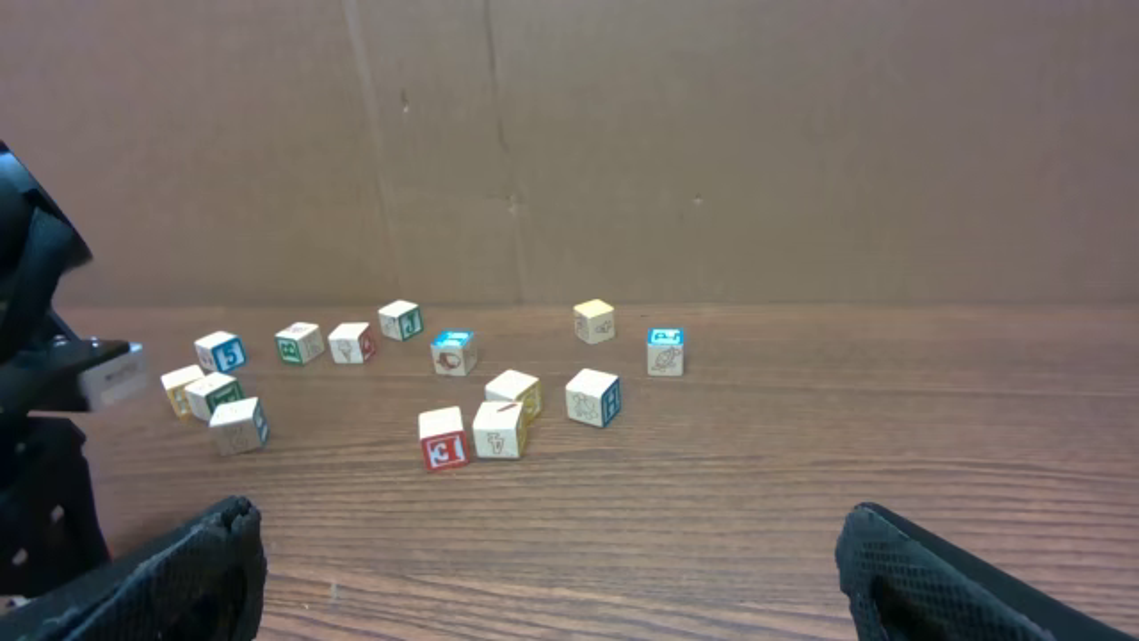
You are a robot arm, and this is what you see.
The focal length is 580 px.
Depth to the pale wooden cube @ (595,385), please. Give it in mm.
433 millimeters.

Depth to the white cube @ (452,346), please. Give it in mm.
502 millimeters.

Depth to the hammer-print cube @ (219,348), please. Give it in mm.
539 millimeters.

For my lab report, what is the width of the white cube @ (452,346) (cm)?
3.9 centimeters.

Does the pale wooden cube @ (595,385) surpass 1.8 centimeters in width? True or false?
True.

